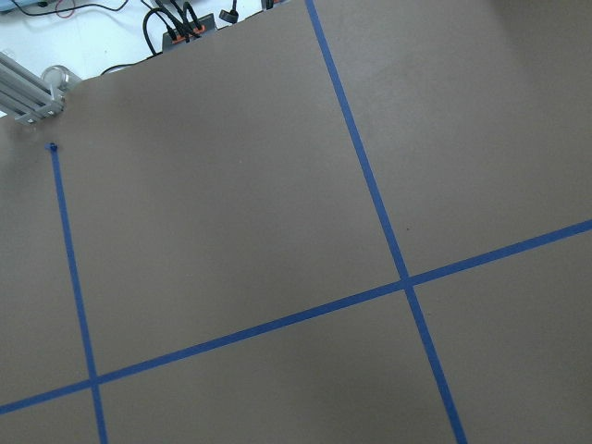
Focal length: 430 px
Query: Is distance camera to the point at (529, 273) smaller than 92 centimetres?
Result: yes
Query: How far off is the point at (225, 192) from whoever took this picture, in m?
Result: 0.538 metres
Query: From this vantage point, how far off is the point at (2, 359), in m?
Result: 0.552 metres
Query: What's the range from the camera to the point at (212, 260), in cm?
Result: 52.4 centimetres
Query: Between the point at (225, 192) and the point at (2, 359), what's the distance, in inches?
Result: 14.3 inches
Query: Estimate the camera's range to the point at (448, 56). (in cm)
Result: 51.7 centimetres
